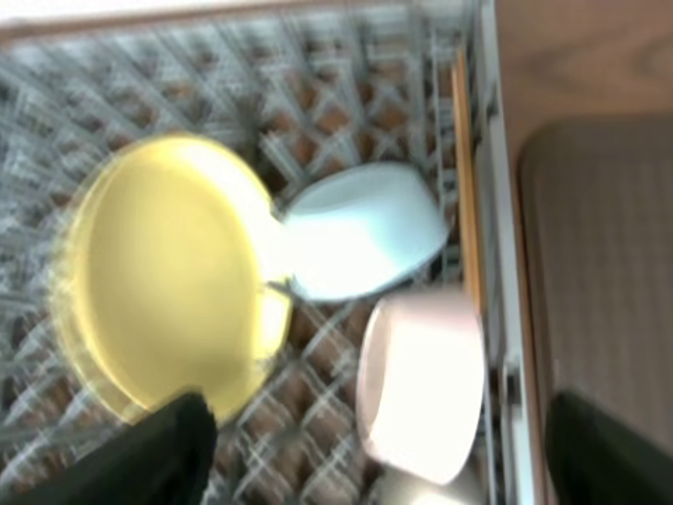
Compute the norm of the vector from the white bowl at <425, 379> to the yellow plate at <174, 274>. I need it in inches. ~7.0 in
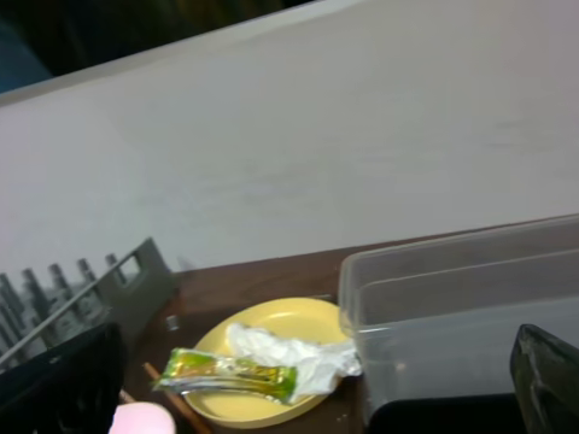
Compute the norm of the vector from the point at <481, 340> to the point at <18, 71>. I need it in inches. ~33.1 in
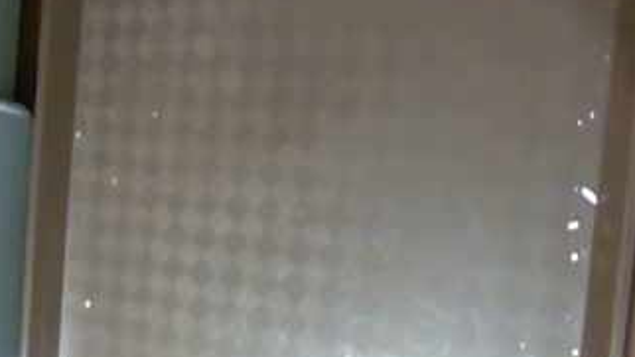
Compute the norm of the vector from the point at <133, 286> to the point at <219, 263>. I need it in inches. ~2.2 in
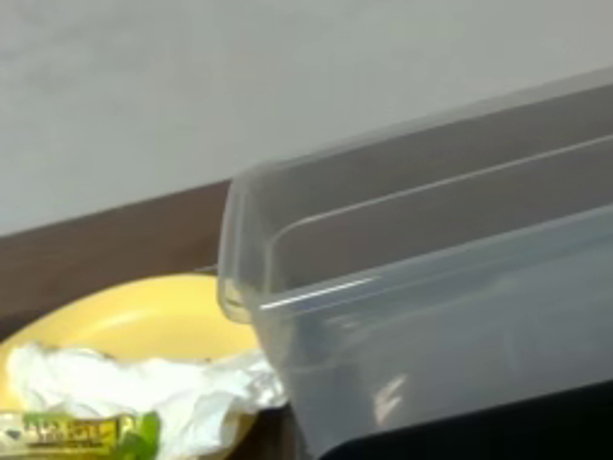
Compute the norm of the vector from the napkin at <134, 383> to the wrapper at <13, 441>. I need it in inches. ~2.4 in
